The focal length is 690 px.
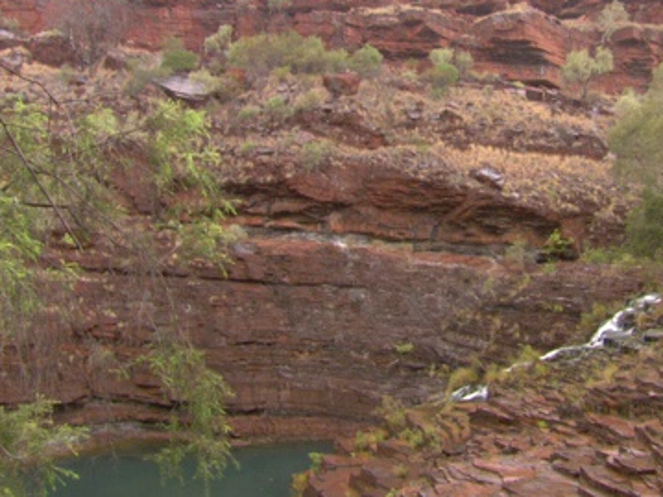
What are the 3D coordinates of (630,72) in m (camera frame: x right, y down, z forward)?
(13.82, -8.09, 32.63)

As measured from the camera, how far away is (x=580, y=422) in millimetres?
8245

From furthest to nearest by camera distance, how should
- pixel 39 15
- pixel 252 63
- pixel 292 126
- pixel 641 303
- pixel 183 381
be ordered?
pixel 39 15 → pixel 252 63 → pixel 292 126 → pixel 641 303 → pixel 183 381

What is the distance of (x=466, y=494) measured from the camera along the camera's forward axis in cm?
651

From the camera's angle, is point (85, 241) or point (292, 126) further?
point (292, 126)

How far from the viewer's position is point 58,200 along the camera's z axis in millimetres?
3213

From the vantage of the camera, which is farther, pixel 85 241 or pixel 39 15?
pixel 39 15

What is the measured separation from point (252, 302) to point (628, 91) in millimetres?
19948

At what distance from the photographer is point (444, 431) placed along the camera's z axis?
32.5ft

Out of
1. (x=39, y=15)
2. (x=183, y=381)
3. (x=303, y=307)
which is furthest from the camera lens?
(x=39, y=15)

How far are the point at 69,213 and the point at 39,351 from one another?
621 millimetres

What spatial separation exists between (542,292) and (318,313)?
5.24 meters

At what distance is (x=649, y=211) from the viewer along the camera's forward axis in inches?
636

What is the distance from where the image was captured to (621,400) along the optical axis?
8.35 metres

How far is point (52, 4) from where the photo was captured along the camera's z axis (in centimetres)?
3344

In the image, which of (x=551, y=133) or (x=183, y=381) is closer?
(x=183, y=381)

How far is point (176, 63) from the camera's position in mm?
26837

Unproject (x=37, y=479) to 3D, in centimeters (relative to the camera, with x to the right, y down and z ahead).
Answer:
(-152, 120, 349)

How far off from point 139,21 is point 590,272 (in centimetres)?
2670

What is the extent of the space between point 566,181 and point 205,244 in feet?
59.0

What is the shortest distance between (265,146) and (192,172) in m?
16.7

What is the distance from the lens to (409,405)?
1588 centimetres

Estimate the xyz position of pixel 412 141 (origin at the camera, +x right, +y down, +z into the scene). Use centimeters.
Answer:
(249, -328, 2143)
